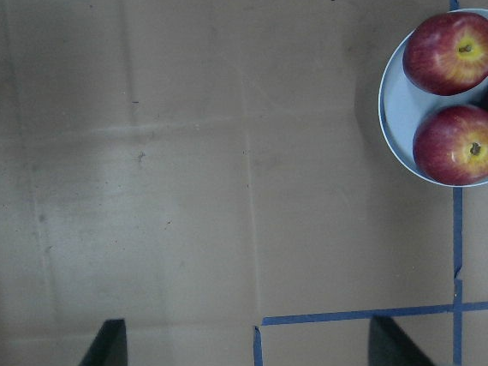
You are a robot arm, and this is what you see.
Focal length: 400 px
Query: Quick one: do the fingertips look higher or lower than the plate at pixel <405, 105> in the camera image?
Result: Lower
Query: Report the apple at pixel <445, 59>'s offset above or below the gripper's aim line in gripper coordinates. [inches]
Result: Up 5.9 inches
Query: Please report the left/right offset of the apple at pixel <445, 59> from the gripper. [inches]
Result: Right 7.7 inches
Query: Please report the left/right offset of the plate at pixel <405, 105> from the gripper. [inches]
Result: Right 7.5 inches
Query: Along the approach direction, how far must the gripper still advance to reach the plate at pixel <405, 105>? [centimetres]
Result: About 28.4 centimetres
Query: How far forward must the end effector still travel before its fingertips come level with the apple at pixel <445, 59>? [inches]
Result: About 8.6 inches
